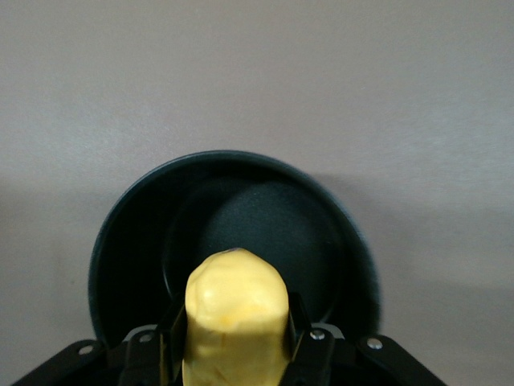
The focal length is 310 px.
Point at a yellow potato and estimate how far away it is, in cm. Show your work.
Location: (236, 293)
Edges: (187, 317), (287, 317)
Span in pixels = 287 - 187 = 100 px
Real span ≈ 4.1 cm
Distance = focal length × real span / span in pixels = 310 × 4.1 / 100 = 12.7 cm
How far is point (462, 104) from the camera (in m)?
0.227
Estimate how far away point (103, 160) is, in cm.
27.7
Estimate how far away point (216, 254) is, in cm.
14.3
